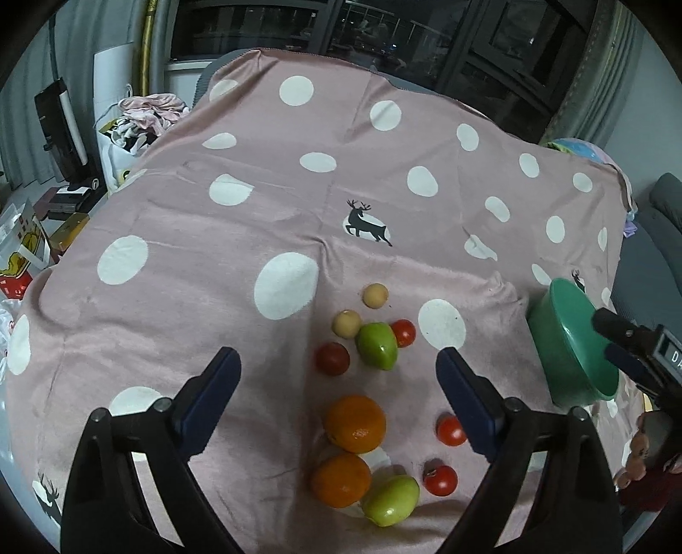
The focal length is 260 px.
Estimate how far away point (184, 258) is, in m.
0.24
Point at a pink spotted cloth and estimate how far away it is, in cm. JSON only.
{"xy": [233, 237], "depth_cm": 26.7}
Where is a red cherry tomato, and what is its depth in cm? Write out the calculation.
Position in the image: (403, 330)
Edge pixels: (400, 319), (409, 345)
Size in the image = √((409 − 400)² + (345 − 319)²) = 28 px
Actual size ≈ 2.6 cm
Distance from the camera = focal length × actual size ÷ size in the image = 260 × 2.6 ÷ 28 = 24.1 cm
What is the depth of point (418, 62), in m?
0.84
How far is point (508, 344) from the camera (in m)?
0.27
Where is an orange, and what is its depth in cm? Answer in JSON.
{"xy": [354, 422], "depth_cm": 15.7}
